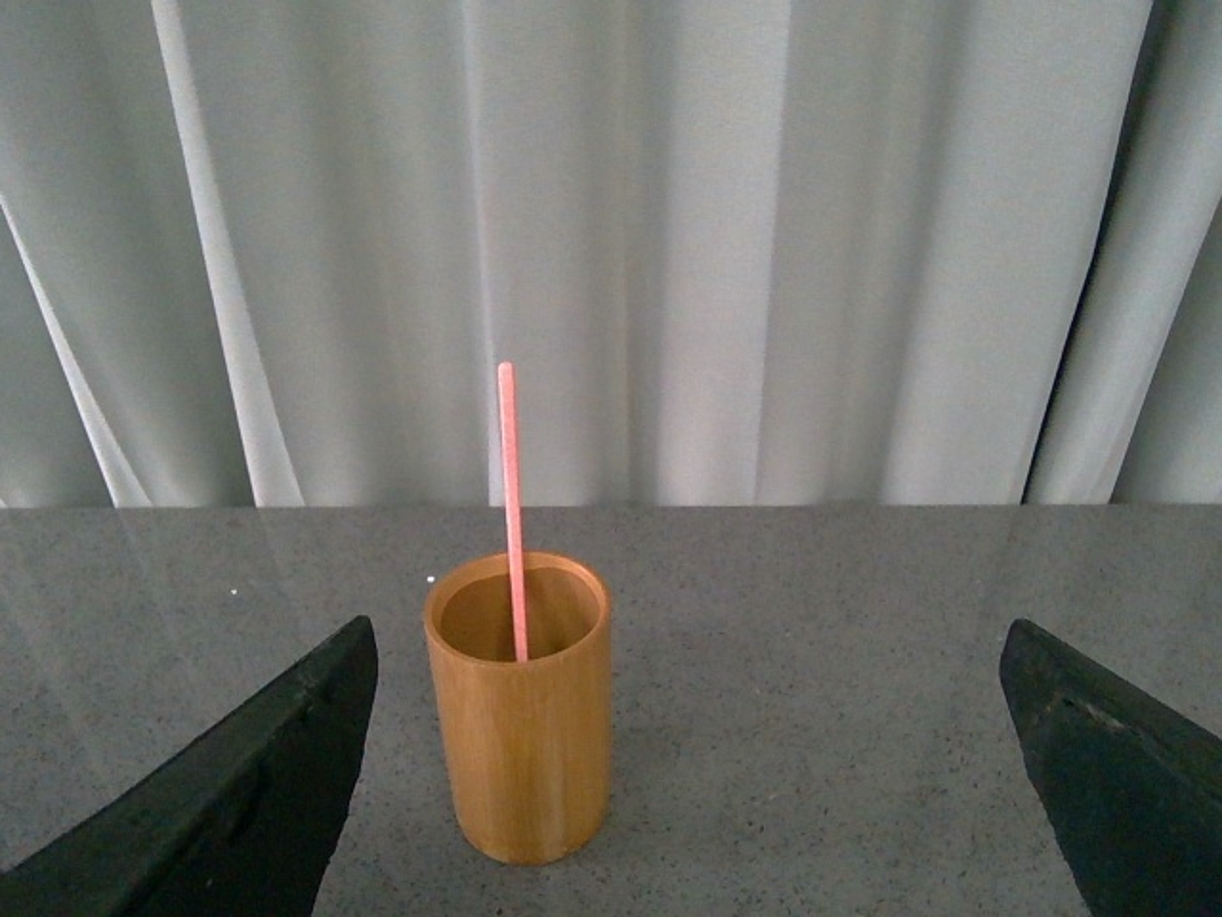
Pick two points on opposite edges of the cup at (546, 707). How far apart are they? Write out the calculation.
Actual span ≈ 7.7 cm
Edges: (438, 707), (610, 707)
Apparent span = 610 - 438 = 172 px
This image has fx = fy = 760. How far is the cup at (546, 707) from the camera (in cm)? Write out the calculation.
Depth = focal length · actual span / apparent span = 760 · 7.7 / 172 = 34.0 cm
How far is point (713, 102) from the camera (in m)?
0.494
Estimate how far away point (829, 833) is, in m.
0.385
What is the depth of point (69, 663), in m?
0.495
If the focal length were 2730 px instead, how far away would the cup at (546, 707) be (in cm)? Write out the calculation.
Depth = focal length · actual span / apparent span = 2730 · 7.7 / 172 = 122.2 cm
